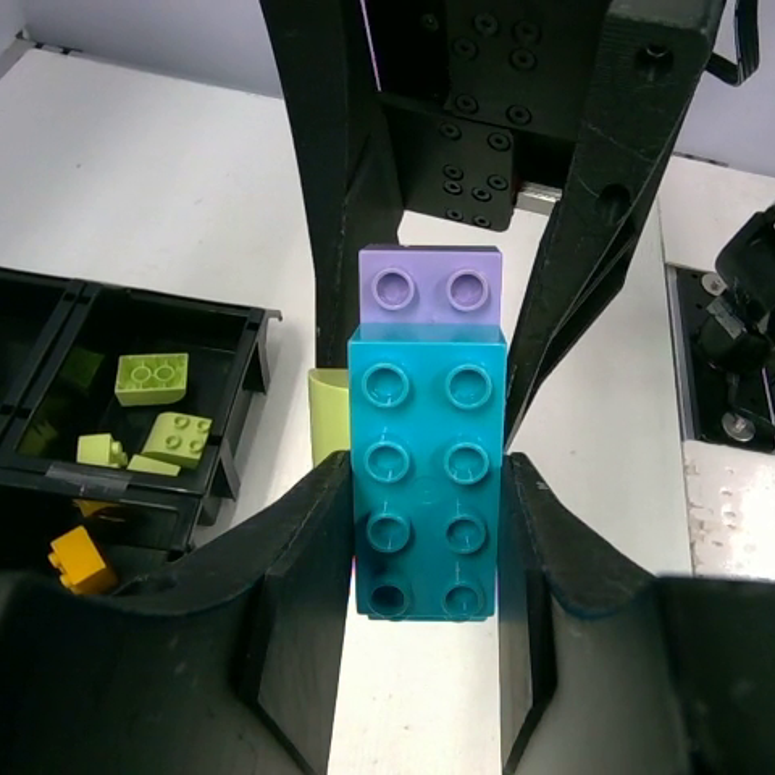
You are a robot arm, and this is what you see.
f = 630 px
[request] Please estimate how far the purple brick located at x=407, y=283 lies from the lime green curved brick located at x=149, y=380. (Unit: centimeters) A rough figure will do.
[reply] 38
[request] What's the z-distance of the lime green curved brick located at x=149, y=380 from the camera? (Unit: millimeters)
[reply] 452
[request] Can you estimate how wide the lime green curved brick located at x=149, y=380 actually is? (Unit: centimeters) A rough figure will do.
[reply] 5
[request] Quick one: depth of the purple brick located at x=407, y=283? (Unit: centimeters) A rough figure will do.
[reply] 14
